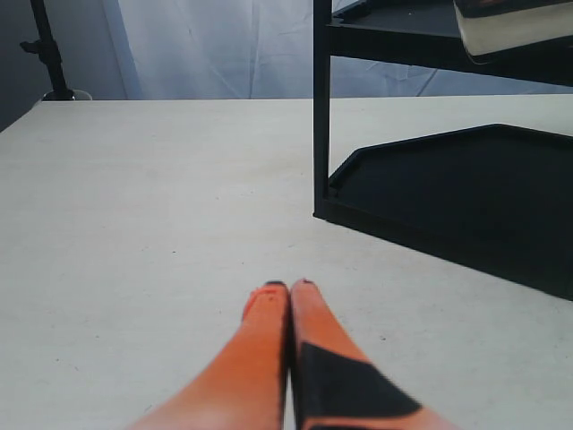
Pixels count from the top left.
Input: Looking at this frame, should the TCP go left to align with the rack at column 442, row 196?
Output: No
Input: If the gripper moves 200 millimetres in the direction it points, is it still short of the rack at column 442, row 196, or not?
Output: Yes
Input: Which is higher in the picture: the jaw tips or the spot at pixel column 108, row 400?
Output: The jaw tips
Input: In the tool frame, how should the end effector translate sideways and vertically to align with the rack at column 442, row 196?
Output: Right 154 millimetres, down 83 millimetres
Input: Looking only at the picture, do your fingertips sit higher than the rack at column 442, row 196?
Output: No
